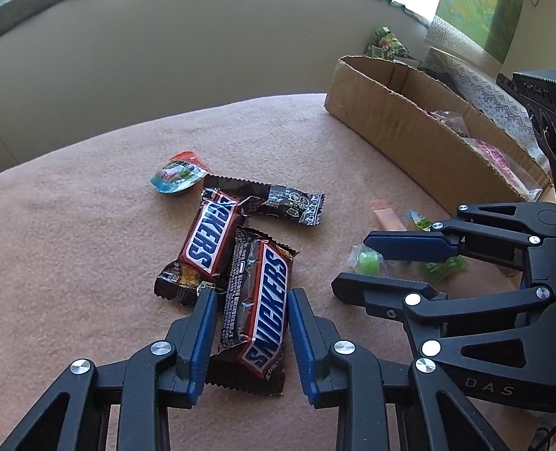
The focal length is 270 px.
estimated 3D distance, the point at x=121, y=14 to the cloth at x=35, y=264:
53 cm
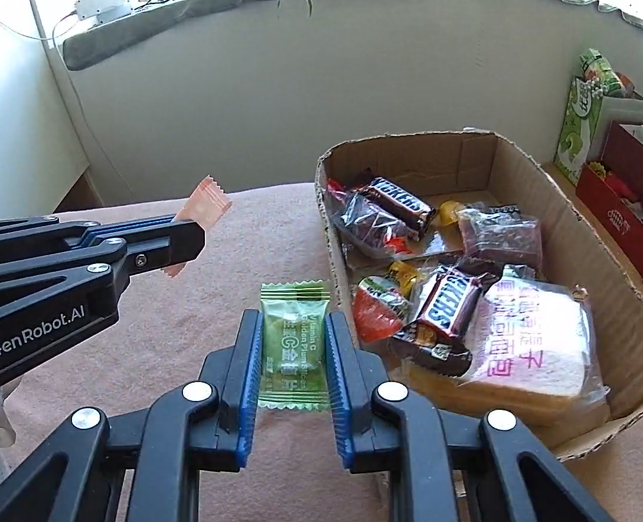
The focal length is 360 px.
estimated 3D distance, the green candy packet at x=291, y=348 to the green carton at x=582, y=116:
87 cm
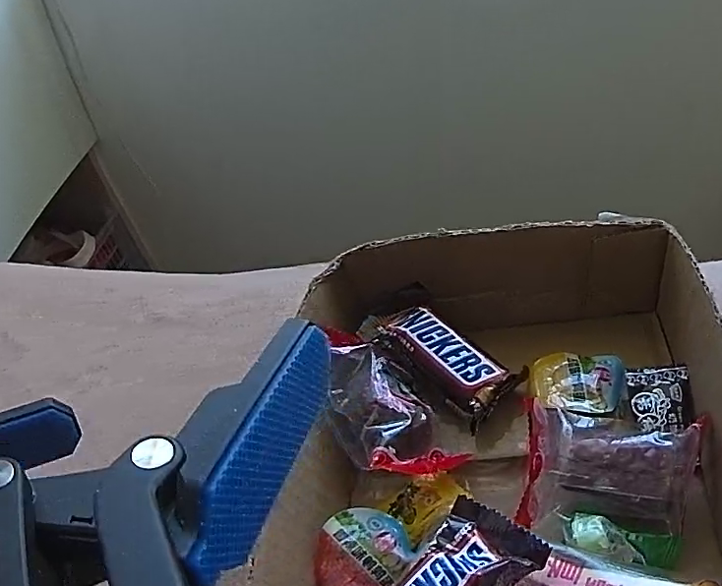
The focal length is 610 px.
estimated 3D distance, the round red-lidded jelly cup at x=358, y=556 to the small yellow packet at x=427, y=498:
4 cm
